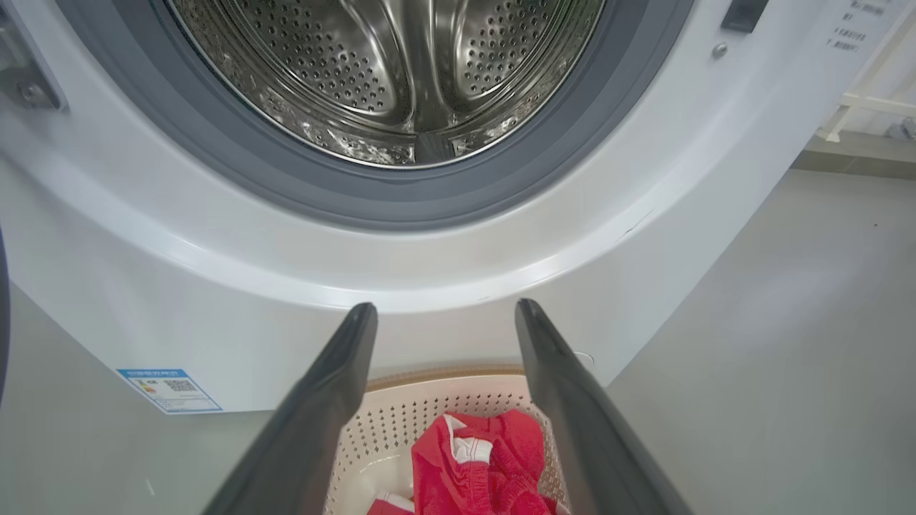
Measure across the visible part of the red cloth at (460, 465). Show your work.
Real span ≈ 13.2 cm
Opposite edges: (414, 468), (544, 461)
Span in the image = √((544 - 414)² + (468 - 461)²) = 130 px
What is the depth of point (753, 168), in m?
0.241
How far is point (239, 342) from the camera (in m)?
0.319
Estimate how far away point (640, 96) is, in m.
0.226
